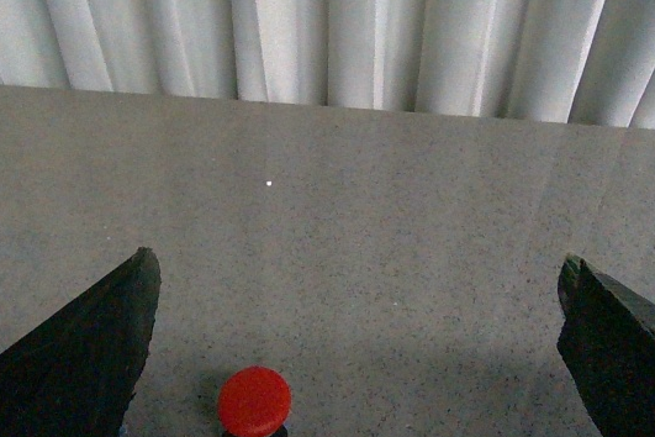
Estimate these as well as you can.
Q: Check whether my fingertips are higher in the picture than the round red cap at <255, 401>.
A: Yes
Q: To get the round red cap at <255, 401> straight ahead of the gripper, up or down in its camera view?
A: Down
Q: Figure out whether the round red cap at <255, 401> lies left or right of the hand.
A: Left
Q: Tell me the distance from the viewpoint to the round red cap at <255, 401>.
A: 25.3 cm
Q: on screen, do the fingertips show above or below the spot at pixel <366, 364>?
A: Above
